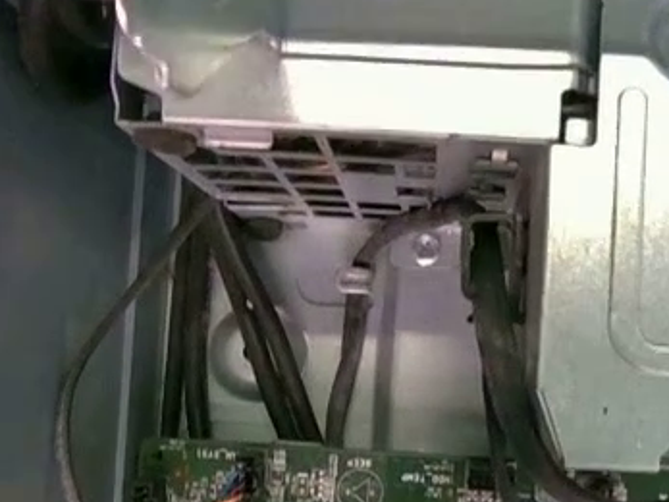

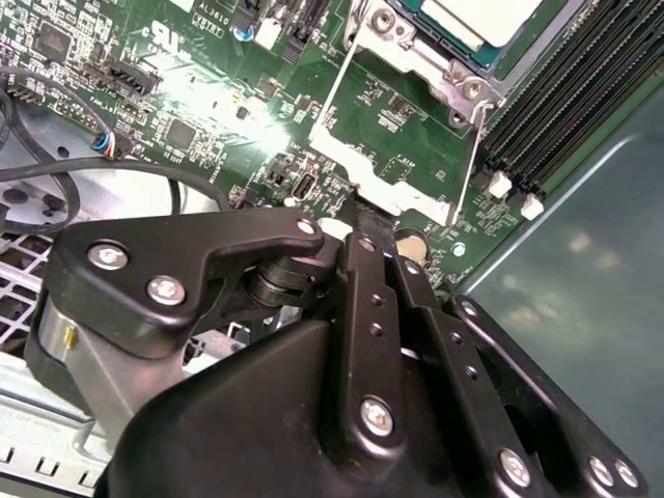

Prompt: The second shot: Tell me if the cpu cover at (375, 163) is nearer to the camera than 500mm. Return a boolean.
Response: true

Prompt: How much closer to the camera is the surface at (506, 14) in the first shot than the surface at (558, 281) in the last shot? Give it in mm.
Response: 50mm

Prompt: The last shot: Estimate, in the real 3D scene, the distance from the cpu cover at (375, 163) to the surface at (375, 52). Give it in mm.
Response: ~49mm

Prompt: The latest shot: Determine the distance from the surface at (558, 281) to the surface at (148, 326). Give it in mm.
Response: ~171mm

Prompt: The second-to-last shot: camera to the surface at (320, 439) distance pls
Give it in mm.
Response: ~214mm

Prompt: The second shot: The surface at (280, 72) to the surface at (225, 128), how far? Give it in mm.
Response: ~35mm

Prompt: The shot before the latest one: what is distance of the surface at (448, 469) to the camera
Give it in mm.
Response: ~197mm

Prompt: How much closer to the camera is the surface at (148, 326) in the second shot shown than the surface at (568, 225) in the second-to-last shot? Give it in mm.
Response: 57mm

